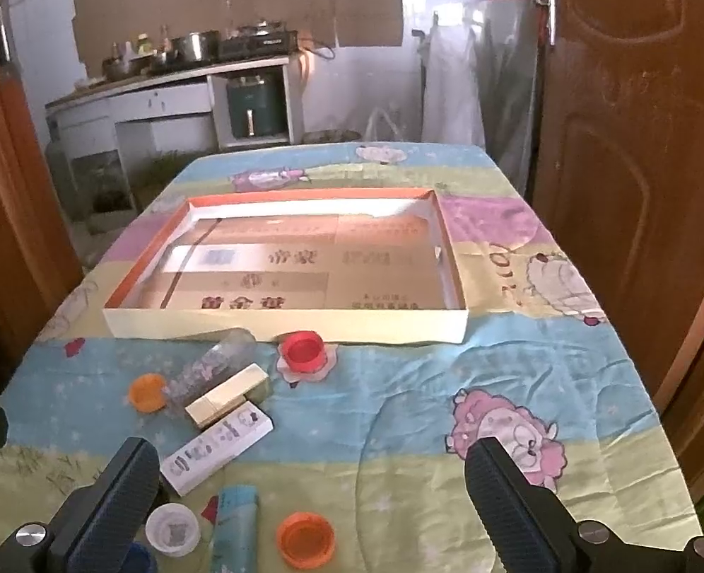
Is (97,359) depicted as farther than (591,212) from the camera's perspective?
No

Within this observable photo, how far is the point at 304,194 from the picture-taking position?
50.1 centimetres

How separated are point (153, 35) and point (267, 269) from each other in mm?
2228

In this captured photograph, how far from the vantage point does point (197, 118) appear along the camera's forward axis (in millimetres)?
1950

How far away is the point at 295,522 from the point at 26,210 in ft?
1.26

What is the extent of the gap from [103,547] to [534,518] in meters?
0.09

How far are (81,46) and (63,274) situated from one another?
236.2 cm

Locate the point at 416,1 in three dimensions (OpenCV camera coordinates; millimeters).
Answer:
(353, -1441, 1847)

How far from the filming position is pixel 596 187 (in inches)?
32.31

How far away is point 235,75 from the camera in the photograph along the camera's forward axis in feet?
5.66

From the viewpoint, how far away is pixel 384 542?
201 millimetres

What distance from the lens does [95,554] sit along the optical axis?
62 millimetres

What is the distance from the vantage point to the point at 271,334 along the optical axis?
0.33m

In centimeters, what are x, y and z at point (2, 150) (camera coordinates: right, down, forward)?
(-32.1, -13.8, 29.8)

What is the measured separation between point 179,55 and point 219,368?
6.058 feet

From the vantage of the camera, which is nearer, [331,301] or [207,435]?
[207,435]

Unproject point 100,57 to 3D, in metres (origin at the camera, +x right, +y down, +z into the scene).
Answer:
(-1.376, -1.342, 1.929)

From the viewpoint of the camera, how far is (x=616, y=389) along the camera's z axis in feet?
0.92

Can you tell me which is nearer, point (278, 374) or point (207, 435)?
point (207, 435)

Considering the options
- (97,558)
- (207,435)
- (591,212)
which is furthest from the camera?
(591,212)

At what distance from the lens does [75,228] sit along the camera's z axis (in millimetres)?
2097

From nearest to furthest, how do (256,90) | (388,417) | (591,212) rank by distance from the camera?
1. (388,417)
2. (591,212)
3. (256,90)

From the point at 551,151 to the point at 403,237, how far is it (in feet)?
2.82
